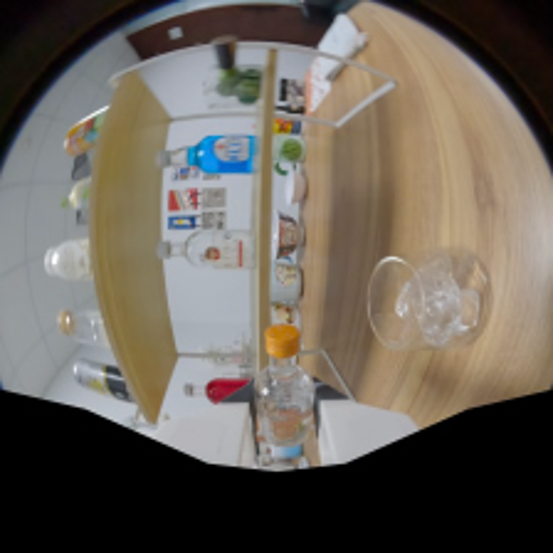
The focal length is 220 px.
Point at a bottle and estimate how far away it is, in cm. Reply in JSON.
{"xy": [203, 248], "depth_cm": 18.4}
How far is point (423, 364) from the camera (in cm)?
16.7
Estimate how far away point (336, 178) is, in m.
0.37
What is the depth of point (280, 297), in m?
0.62
